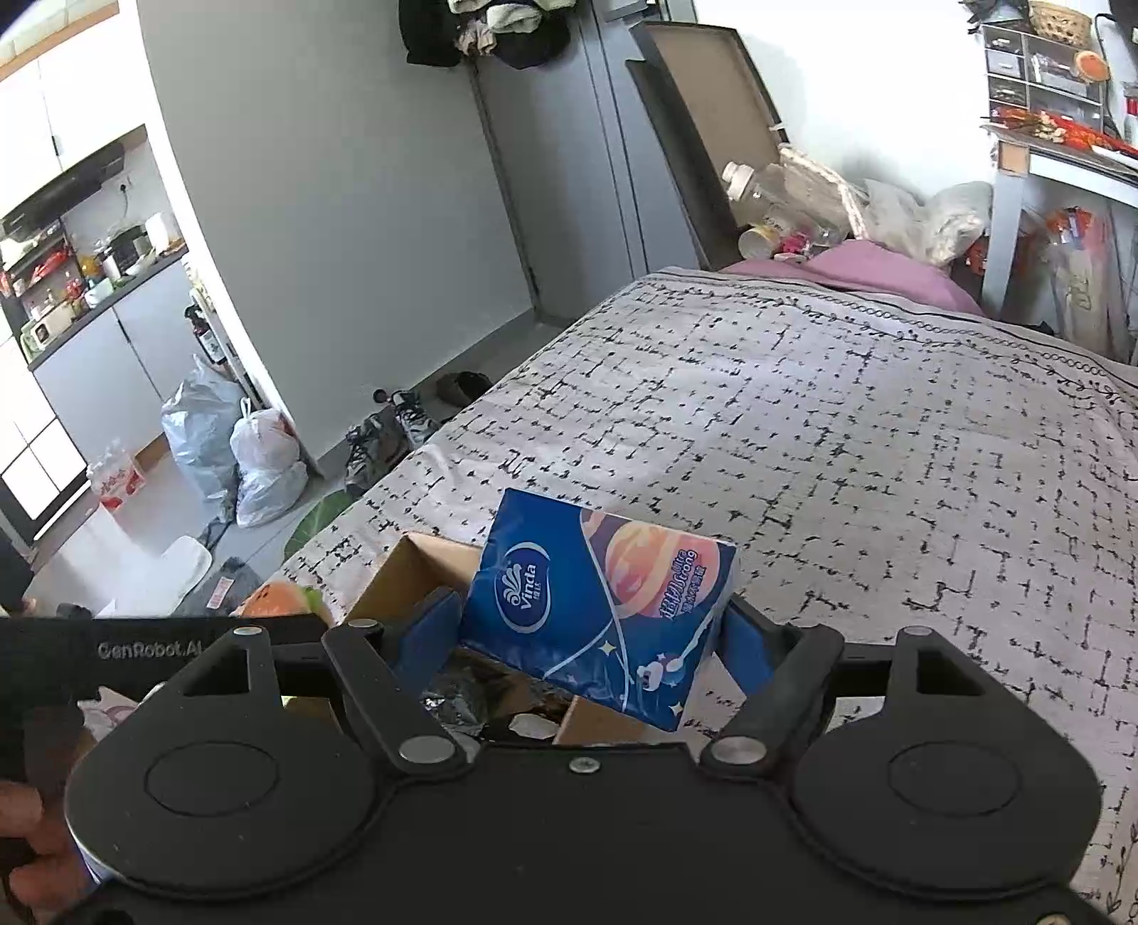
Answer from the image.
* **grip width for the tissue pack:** 44 mm
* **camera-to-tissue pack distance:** 122 mm
